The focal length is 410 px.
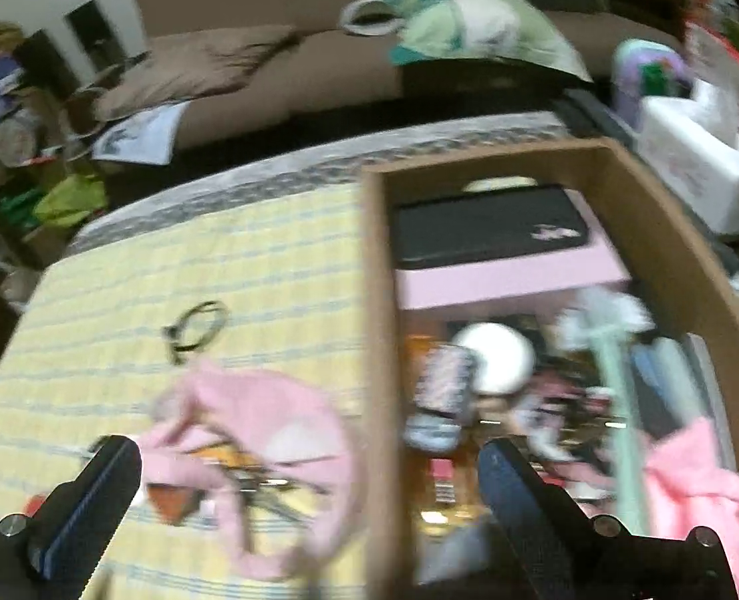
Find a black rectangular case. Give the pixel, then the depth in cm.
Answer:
[486,228], 31.8 cm

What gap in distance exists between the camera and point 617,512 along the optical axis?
146mm

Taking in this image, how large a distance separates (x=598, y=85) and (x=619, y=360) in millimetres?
1032

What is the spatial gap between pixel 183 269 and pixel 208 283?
0.166 feet

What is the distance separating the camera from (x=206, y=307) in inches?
15.06

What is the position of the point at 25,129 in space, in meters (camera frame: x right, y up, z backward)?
(-1.304, 0.700, -1.087)

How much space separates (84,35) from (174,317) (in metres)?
1.677

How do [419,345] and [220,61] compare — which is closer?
[419,345]

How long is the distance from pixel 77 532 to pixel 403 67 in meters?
1.006

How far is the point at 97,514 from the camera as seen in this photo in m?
0.066

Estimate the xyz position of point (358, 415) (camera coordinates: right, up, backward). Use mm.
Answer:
(-7, -81, -281)

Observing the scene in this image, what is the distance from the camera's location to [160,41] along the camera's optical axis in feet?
3.794

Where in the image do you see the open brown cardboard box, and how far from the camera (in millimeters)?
[376, 341], 212 millimeters

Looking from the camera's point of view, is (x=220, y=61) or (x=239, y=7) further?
(x=239, y=7)

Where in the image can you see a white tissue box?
(700, 161)

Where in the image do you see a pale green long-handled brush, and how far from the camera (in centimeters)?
[617, 388], 19.5 centimeters

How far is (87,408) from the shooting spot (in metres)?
0.321

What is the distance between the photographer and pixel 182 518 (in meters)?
0.241

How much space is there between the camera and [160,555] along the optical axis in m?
0.222

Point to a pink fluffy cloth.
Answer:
[700, 488]

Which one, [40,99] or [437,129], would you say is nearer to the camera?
[437,129]

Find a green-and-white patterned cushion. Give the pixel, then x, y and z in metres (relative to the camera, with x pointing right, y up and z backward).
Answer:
(473,27), at (0.254, 0.603, -0.756)

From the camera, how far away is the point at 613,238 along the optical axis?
1.033ft
